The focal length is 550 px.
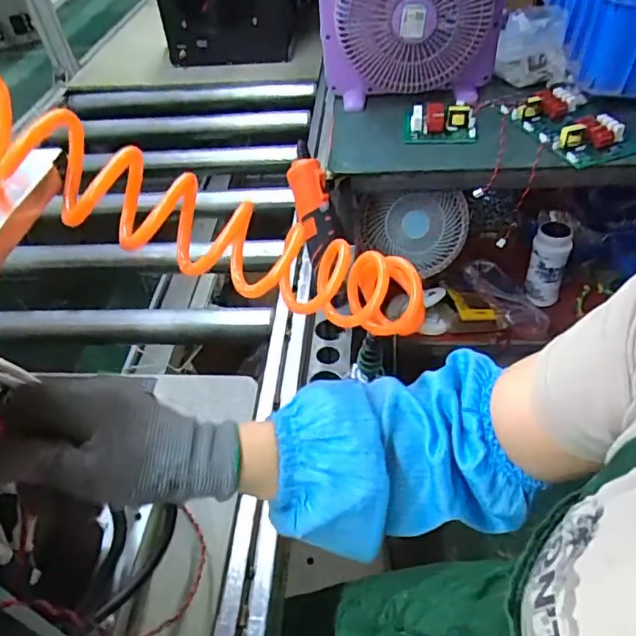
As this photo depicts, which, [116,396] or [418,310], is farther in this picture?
[418,310]

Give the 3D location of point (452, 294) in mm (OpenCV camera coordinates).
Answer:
(273, -47, 1104)

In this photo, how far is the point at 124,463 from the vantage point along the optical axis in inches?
11.69

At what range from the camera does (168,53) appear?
1.228 meters

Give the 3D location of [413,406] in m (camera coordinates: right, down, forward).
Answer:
(0.063, 0.058, 0.358)

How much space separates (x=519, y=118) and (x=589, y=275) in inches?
18.39

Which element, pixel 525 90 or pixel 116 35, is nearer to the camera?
pixel 525 90

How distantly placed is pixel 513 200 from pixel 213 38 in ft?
2.434

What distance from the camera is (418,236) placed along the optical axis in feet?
3.303

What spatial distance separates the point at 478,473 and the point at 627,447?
0.107m

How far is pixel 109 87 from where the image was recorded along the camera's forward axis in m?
1.200

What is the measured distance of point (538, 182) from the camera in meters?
0.855

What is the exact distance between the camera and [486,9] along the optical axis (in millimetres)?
907

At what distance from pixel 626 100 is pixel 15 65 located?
1.305 metres

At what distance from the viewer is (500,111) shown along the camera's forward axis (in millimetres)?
913

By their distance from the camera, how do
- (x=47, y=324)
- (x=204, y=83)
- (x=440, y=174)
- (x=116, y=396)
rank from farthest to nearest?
(x=204, y=83), (x=440, y=174), (x=47, y=324), (x=116, y=396)

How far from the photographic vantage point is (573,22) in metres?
0.990

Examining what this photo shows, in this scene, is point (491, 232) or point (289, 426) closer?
point (289, 426)

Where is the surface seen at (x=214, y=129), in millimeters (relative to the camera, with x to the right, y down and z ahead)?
(-207, -377, 1099)

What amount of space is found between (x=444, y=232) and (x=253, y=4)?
61.0cm

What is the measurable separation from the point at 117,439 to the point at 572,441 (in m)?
0.250

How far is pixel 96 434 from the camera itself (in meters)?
0.296

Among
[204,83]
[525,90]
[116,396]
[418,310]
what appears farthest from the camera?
[204,83]
